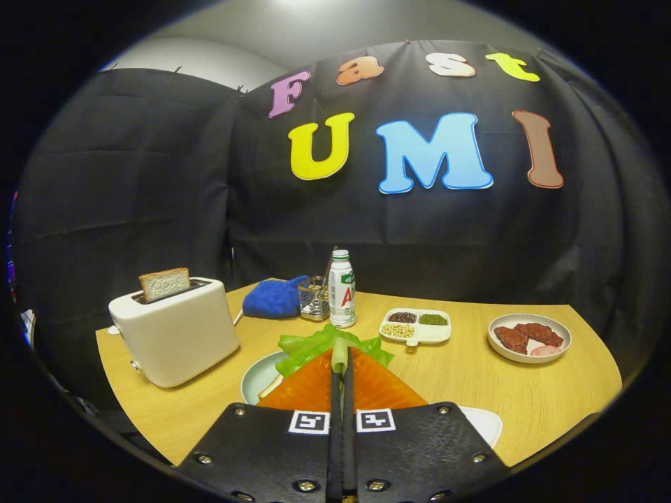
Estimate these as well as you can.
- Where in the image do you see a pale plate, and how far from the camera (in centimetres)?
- (x=256, y=377), 30.8 cm
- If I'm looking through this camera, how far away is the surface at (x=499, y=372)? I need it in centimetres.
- Approximately 26.5 cm.
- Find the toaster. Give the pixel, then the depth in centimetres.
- (x=175, y=339), 27.0 cm
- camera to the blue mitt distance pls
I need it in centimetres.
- The blue mitt sits about 61.1 cm away.
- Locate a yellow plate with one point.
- I'd need a view that shows the yellow plate, and this one doesn't.
